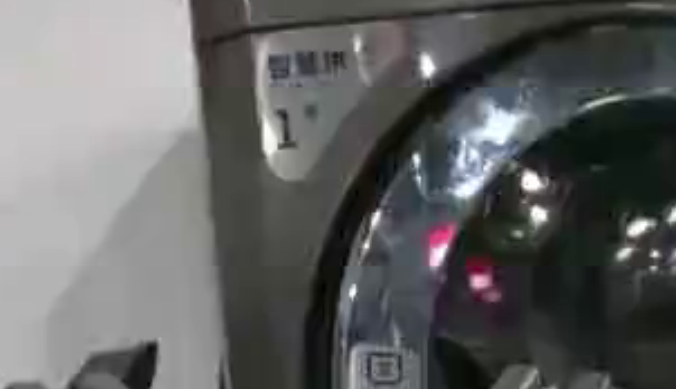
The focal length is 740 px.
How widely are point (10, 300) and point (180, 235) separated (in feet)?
1.085

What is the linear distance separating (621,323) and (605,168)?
14.0 cm

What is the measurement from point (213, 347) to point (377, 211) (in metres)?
0.828

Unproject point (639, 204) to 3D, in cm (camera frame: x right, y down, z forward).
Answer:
(26.5, 0.9, 68.1)

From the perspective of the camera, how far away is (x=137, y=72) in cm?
140.5

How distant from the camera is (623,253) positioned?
27.02 inches

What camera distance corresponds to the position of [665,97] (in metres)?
0.660

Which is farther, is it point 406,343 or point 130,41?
point 130,41

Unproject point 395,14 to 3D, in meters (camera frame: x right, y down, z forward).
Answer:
(0.046, -0.149, 0.617)

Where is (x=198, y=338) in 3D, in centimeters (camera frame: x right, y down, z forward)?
(-25.9, 26.5, 134.1)

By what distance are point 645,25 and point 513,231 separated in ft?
0.680

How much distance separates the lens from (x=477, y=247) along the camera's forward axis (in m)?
0.649

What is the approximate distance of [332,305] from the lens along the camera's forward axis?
59.4cm

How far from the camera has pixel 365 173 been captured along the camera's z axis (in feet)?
1.988

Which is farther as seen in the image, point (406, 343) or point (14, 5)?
point (14, 5)

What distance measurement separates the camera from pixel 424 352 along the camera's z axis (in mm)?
599

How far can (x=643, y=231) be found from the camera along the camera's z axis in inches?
27.00

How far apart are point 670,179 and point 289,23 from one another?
0.366 meters

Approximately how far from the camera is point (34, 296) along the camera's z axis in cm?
130.9

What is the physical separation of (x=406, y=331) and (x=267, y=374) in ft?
0.385

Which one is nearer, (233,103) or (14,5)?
(233,103)
